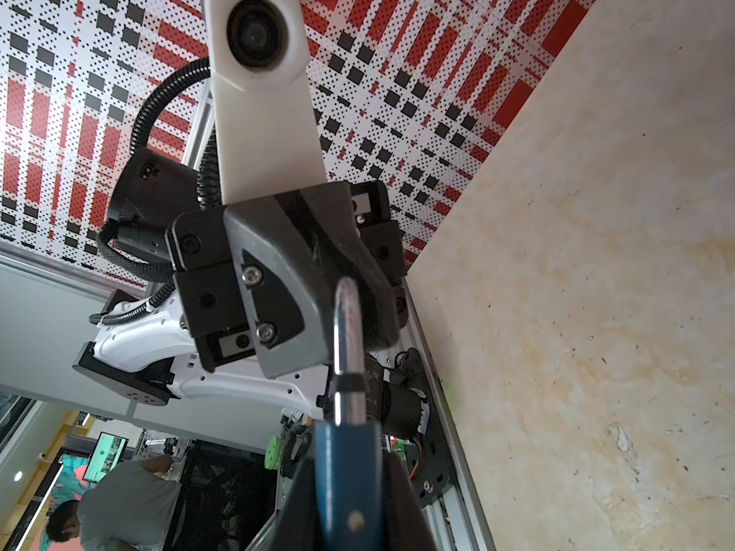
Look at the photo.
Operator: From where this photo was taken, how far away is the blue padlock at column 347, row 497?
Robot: The blue padlock at column 347, row 497 sits about 7.0 cm away.
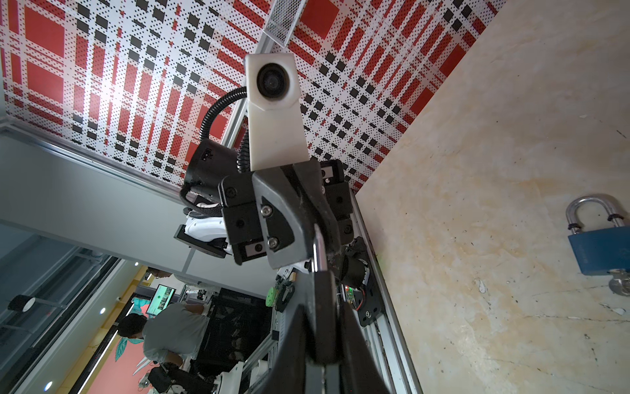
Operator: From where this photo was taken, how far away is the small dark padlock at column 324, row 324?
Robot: The small dark padlock at column 324, row 324 sits about 7.8 cm away.
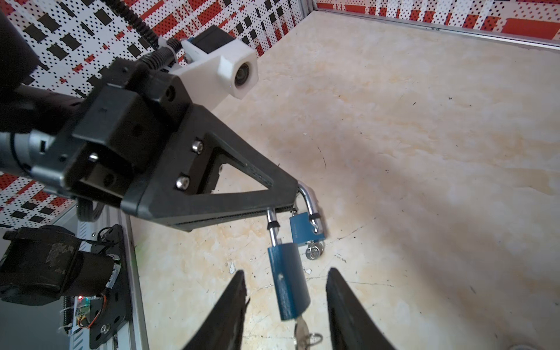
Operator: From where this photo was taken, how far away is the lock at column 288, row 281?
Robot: The lock at column 288, row 281 sits about 10.1 cm away.
